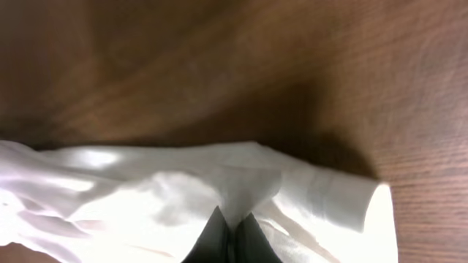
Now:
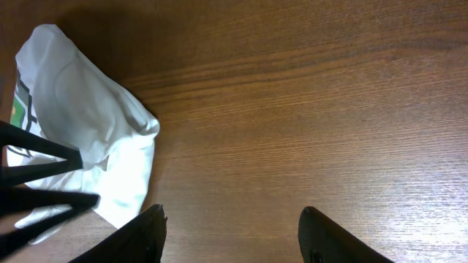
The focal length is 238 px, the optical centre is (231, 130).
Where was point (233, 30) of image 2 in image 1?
[52, 18]
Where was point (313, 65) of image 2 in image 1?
[168, 48]
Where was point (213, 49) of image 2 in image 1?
[49, 57]
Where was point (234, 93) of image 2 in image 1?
[97, 119]
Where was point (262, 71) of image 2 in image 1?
[110, 78]
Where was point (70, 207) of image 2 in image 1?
moved
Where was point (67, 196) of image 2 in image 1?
moved
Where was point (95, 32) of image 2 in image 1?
out of view
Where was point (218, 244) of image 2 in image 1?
out of view
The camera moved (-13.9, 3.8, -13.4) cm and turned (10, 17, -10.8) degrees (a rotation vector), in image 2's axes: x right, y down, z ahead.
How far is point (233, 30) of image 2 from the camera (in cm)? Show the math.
Match in image 1: (52, 18)
Lens distortion: small
Without the rotation = (52, 18) rotated by (-10, -17, 10.8) degrees = (-38, -5)
Shift in x = -38 - 233 = -271 px
Pixels from centre = -38 - 231 = -269 px
Depth = (focal length * move right - pixels from centre * move ahead) / shift = (238 * (-13.9) - (-269) * (-13.4)) / (-271) = (-3308.2 - 3604.6) / (-271) = -6912.8 / (-271) = 25.5 cm
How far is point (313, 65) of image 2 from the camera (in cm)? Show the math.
Match in image 1: (168, 48)
Lens distortion: small
Without the rotation = (168, 48) rotated by (-10, -17, 10.8) degrees = (104, 67)
Shift in x = 104 - 313 = -209 px
Pixels from centre = 104 - 231 = -127 px
Depth = (focal length * move right - pixels from centre * move ahead) / shift = (238 * (-13.9) - (-127) * (-13.4)) / (-209) = (-3308.2 - 1701.8) / (-209) = -5010 / (-209) = 24.0 cm
